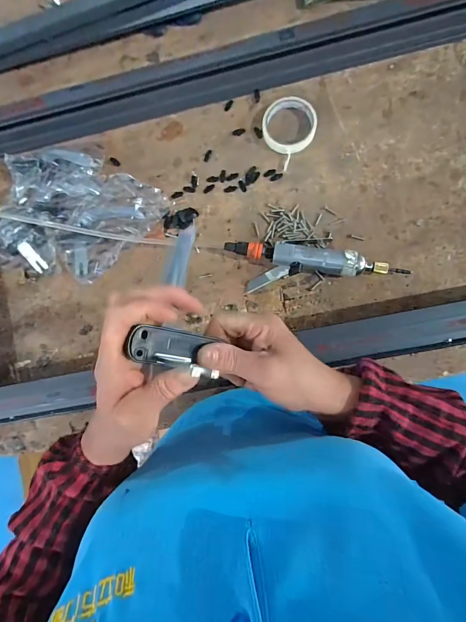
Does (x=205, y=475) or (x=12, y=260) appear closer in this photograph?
(x=205, y=475)

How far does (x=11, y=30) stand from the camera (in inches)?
23.15

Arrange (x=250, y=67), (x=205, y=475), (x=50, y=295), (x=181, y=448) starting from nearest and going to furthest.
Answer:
1. (x=205, y=475)
2. (x=181, y=448)
3. (x=250, y=67)
4. (x=50, y=295)

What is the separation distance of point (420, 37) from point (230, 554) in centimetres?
76.5

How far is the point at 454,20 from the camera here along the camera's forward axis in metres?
0.540

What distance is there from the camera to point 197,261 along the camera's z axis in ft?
1.930

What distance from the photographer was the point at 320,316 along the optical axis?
0.557 metres

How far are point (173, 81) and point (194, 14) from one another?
145 mm

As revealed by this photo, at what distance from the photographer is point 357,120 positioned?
1.849 feet

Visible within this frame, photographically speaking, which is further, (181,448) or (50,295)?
(50,295)

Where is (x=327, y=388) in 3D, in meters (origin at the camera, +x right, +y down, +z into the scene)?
(0.076, 0.062, 0.268)

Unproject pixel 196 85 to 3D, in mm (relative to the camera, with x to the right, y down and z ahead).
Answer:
(-65, -395, 582)

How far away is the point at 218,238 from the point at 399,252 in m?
0.305

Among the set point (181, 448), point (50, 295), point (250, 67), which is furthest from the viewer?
point (50, 295)

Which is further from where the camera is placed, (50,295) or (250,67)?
(50,295)

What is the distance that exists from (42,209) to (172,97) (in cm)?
30.7

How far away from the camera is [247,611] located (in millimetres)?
175

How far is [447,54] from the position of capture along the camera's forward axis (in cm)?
55.1

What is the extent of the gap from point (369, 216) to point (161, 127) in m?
0.405

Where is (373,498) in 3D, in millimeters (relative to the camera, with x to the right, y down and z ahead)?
(91, 121, 214)

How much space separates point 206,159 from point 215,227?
12.3 centimetres

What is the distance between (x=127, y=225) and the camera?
23.84 inches

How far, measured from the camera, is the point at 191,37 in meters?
0.615
